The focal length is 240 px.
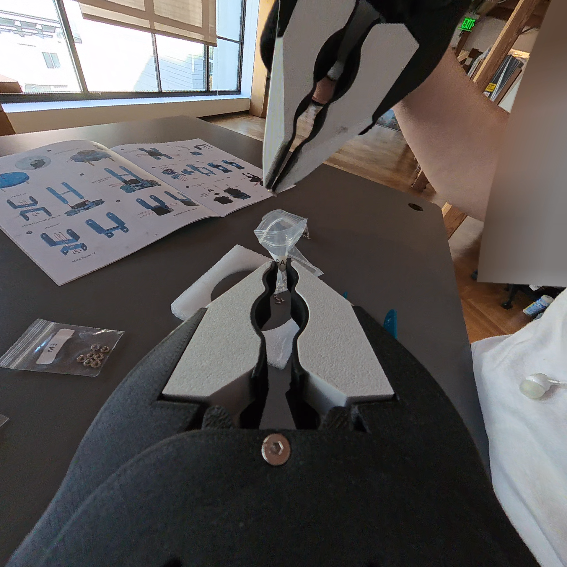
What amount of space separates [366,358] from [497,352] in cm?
23.6

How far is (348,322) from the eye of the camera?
8.8cm

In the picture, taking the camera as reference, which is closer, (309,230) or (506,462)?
(506,462)

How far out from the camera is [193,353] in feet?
0.250

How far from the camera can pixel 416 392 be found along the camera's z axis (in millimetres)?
65

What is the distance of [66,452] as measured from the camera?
0.463 feet

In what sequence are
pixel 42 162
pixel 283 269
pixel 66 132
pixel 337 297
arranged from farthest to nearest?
1. pixel 66 132
2. pixel 42 162
3. pixel 283 269
4. pixel 337 297

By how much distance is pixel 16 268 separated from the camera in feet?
0.728

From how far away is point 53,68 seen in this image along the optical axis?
260.5 cm

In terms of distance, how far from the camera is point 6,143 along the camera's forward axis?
14.71 inches

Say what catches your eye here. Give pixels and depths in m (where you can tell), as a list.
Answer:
- counter (368, 245): 0.385 m
- small clear bag (280, 234)

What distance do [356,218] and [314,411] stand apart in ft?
1.176

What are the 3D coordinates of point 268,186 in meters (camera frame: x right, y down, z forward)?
(-0.008, -0.055, 0.135)

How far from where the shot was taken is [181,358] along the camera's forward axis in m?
0.075

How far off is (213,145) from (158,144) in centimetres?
12.4

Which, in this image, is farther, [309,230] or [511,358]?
[309,230]

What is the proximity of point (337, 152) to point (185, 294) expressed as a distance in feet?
17.820

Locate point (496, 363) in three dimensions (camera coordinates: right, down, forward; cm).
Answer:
(19.6, 7.4, 21.9)
